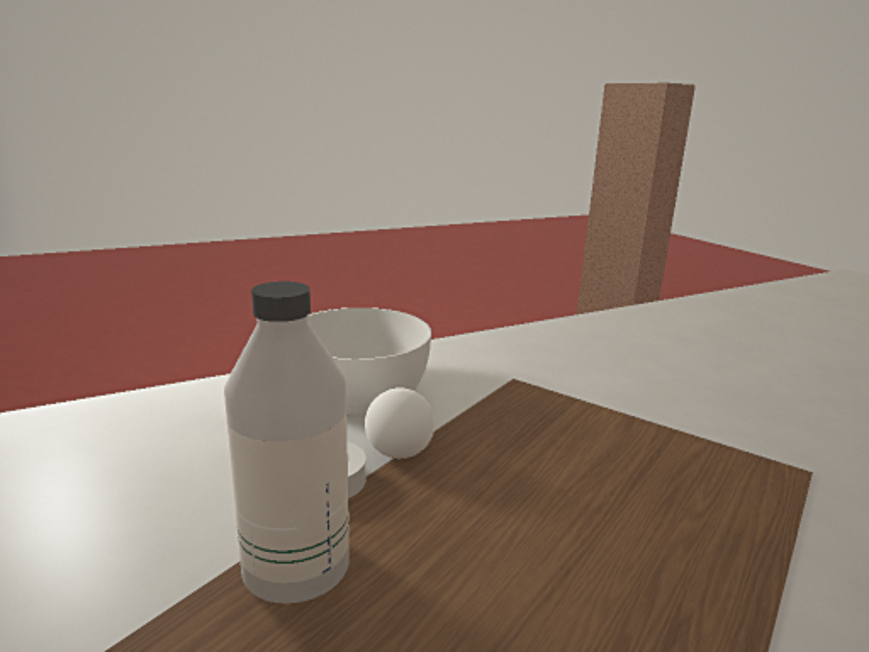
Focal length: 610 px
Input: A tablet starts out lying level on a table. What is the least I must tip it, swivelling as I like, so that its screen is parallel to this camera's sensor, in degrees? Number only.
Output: 70
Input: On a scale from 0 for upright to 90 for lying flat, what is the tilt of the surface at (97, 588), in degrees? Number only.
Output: 90
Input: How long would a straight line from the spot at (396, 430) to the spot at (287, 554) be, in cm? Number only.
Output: 14.6
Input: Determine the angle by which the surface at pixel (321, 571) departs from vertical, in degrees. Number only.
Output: 1
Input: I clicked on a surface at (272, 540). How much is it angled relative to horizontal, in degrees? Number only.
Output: 90
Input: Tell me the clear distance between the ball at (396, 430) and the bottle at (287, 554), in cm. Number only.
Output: 8.1
